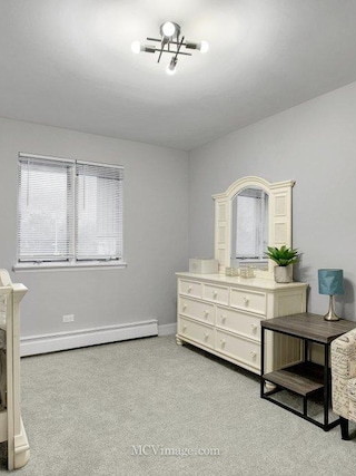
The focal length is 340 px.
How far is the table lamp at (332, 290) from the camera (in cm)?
257.2
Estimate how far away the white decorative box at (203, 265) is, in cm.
392.8
